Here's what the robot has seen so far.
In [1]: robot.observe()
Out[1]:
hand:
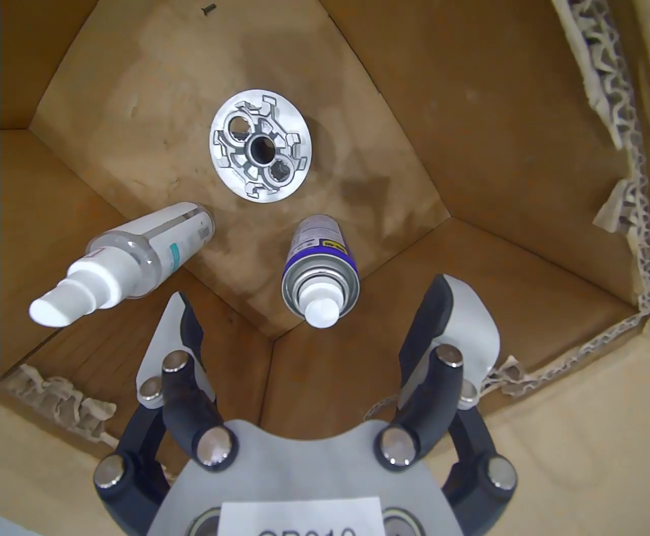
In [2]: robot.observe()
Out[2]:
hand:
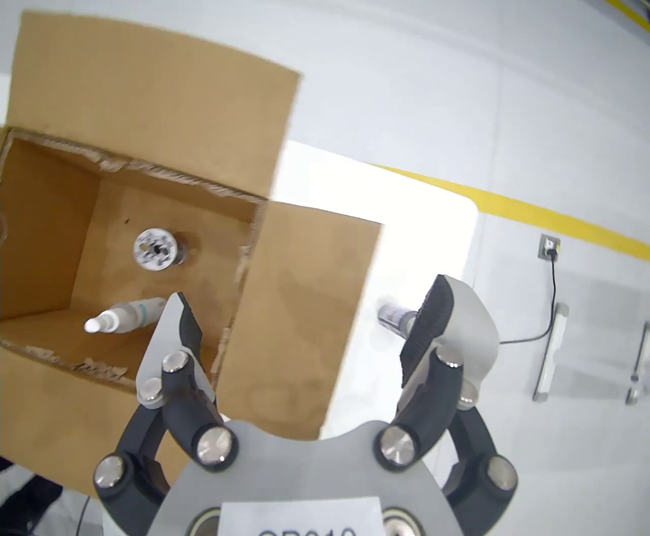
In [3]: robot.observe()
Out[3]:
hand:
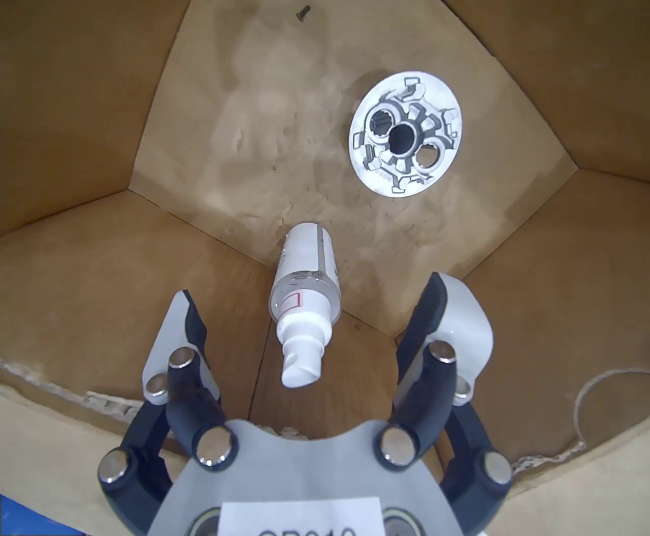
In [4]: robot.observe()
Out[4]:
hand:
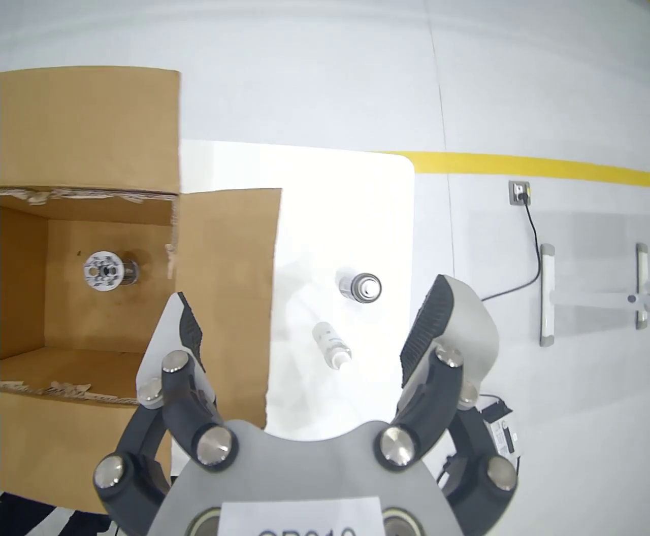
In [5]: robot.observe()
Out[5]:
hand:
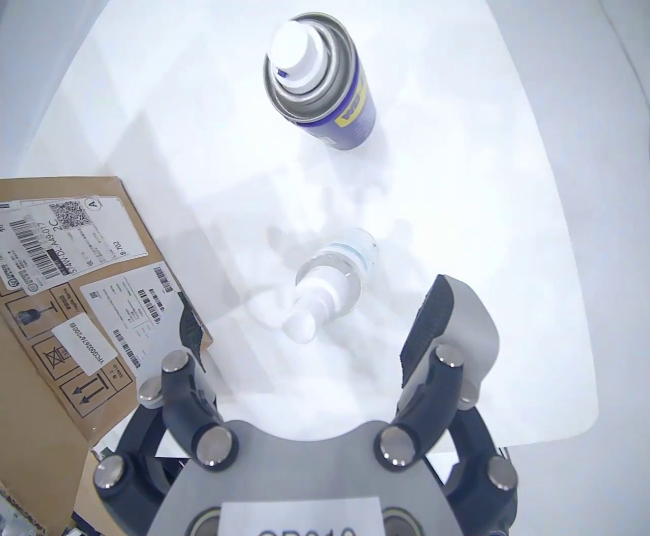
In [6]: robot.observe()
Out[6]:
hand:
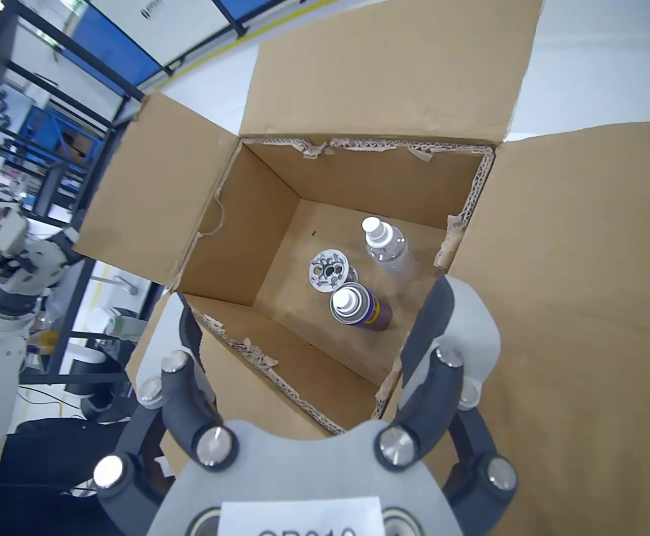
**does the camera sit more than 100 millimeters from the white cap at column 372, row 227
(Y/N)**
Y

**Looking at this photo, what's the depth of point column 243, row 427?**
62 millimeters

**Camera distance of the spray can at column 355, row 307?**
239 millimeters

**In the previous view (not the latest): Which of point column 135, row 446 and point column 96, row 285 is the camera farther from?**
point column 96, row 285

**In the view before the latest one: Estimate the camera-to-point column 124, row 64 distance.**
228 millimeters

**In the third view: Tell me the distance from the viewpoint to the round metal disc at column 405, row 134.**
164 millimeters

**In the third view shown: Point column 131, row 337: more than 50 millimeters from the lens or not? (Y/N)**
Y

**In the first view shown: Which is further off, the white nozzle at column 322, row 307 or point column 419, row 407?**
the white nozzle at column 322, row 307

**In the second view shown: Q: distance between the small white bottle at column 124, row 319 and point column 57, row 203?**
202 millimeters

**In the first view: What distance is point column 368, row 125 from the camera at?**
184 millimeters

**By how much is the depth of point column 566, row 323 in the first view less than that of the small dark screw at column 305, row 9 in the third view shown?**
35 millimeters

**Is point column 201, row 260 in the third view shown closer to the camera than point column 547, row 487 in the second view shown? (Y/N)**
Y

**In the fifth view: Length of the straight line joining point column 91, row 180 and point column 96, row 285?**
110 millimeters

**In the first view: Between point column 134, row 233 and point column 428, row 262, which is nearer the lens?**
point column 134, row 233

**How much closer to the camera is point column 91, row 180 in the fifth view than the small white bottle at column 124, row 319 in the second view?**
63 millimeters

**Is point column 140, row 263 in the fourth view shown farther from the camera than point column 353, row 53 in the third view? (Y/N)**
Y

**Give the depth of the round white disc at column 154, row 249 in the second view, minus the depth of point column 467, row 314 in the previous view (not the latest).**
253 millimeters

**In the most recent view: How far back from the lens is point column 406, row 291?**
315 millimeters

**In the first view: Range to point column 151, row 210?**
207 millimeters

